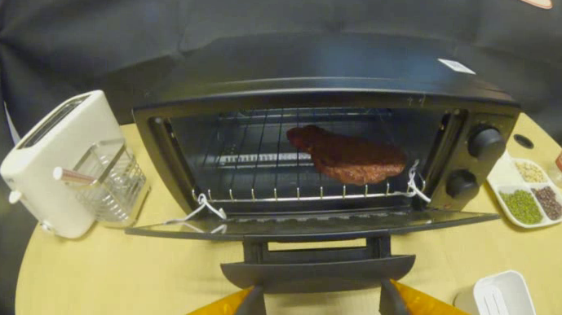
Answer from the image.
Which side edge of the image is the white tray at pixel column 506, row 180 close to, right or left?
Right
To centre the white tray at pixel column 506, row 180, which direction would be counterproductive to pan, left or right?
Left
